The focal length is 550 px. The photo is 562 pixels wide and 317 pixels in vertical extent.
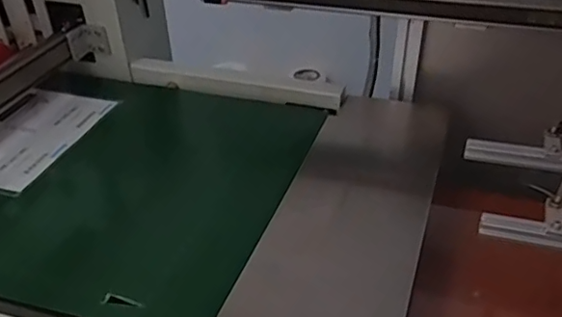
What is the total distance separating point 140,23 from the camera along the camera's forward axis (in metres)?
1.132

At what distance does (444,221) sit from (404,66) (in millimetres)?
279

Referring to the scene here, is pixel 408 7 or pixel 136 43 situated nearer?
pixel 408 7

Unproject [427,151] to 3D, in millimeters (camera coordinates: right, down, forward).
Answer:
(268, -7, 1030)

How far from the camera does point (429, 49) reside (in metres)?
0.963

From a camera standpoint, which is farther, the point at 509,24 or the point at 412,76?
the point at 412,76

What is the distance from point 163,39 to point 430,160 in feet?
2.039

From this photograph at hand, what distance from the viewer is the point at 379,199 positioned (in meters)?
1.119

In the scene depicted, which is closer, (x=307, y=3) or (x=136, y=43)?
(x=307, y=3)

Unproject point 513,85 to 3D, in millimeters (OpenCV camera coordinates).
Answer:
(385, -116, 950)

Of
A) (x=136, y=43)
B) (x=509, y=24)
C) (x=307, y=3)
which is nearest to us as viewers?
(x=509, y=24)

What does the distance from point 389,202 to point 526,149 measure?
0.422 meters

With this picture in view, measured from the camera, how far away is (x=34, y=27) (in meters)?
1.153

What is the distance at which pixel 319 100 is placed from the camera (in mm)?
1022

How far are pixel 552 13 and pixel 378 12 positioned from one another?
25.5cm

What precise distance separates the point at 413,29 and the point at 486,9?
0.400ft

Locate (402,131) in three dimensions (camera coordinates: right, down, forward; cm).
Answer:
(22.3, -4.4, 103.9)

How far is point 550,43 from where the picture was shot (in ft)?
2.830

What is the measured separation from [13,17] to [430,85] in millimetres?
830

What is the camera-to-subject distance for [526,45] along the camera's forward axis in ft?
2.899

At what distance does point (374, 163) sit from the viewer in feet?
3.581

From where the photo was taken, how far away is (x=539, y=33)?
85.7 cm

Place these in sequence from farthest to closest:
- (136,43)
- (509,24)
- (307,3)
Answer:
1. (136,43)
2. (307,3)
3. (509,24)
